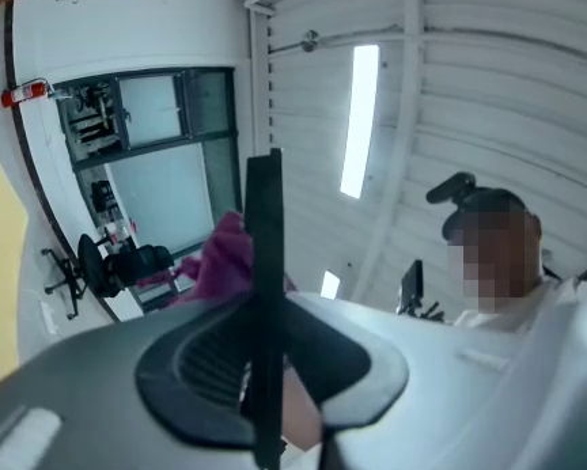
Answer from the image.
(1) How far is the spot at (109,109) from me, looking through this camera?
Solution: 4.4 feet
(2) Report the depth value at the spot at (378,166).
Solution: 5.7 feet
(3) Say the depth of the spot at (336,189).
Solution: 7.2 feet
